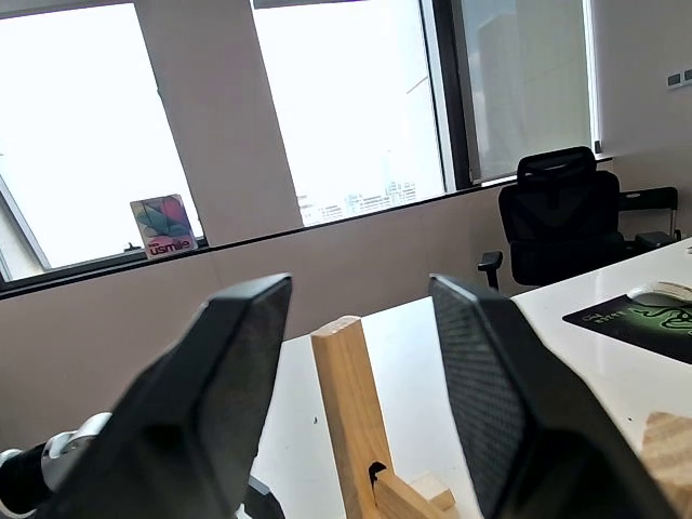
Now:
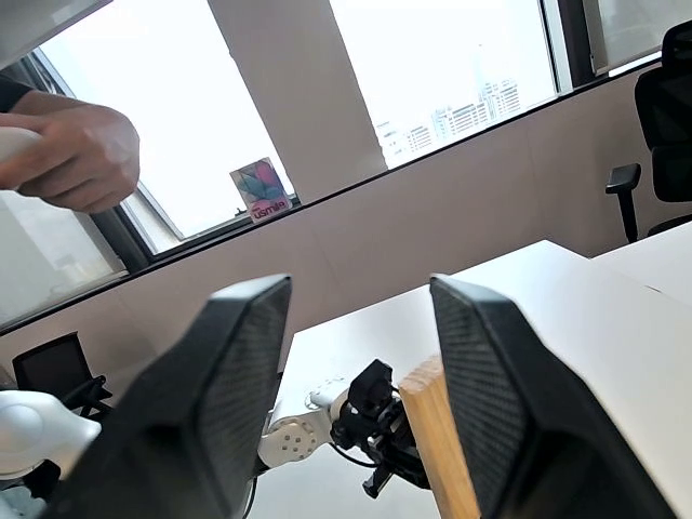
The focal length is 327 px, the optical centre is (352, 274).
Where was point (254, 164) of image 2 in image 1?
[161, 199]
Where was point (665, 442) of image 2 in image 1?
hidden
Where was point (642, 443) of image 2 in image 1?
hidden
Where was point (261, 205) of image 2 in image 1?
[160, 242]
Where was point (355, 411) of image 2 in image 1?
hidden
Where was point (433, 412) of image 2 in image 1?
[341, 357]
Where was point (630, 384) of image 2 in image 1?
hidden
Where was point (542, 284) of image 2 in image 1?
[430, 328]
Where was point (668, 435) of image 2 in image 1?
hidden
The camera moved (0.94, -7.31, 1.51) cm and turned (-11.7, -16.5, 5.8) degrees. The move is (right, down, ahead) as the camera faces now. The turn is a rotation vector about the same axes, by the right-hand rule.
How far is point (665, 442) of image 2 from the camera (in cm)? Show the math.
Match in image 1: hidden, so can't triangulate
Depth by eye: about 33.1 cm
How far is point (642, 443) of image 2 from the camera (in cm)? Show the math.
Match in image 1: hidden, so can't triangulate
Depth by eye: about 34.0 cm
